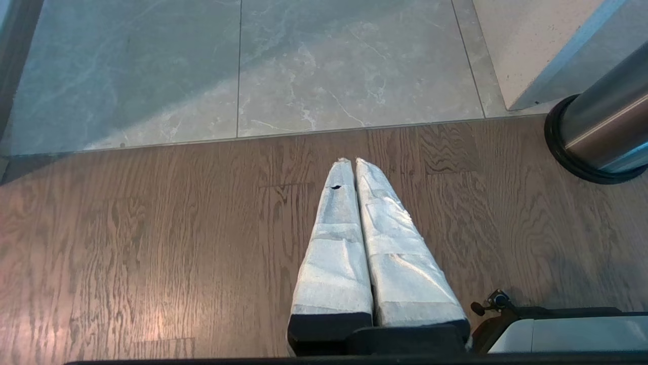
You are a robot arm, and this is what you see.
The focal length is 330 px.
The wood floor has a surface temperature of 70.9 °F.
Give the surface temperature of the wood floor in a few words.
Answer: 70.9 °F
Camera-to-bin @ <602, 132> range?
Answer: The bin @ <602, 132> has a depth from the camera of 65 cm.
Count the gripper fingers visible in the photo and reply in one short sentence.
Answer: There are two gripper fingers.
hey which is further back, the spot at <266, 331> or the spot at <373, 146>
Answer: Given the spot at <266, 331> and the spot at <373, 146>, the farther one from the lens is the spot at <373, 146>.
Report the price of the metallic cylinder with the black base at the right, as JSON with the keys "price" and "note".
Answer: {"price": null, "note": "The price can't be told from the photo."}
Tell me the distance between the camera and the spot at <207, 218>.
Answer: Relative to the camera, the spot at <207, 218> sits at a depth of 73 cm.
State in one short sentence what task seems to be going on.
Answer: No clear task can be seen; the empty gripper is just pointed down at the floor.
